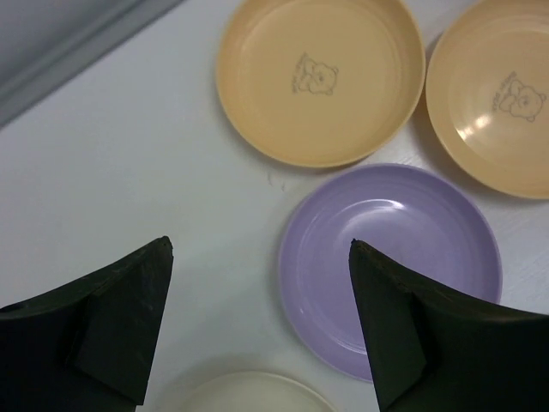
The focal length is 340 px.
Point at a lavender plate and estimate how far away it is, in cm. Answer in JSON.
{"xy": [397, 208], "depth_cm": 32.4}
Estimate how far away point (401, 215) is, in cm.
32.4
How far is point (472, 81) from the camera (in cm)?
32.5
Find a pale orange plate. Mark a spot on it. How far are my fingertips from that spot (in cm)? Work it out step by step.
Where the fingertips would meet: at (262, 248), depth ≈ 14.9 cm
Pale orange plate: at (321, 77), depth ≈ 33.9 cm
Ahead = object depth - fingertip depth = 33.9 - 14.9 = 19.0 cm
Right of the fingertips ≈ 5.1 cm
Down from the fingertips ≈ -14.8 cm
Straight-line distance = √(ahead² + right² + down²) = √(19.0² + 5.1² + (-14.8)²) = 24.6 cm
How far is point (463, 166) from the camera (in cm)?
30.5
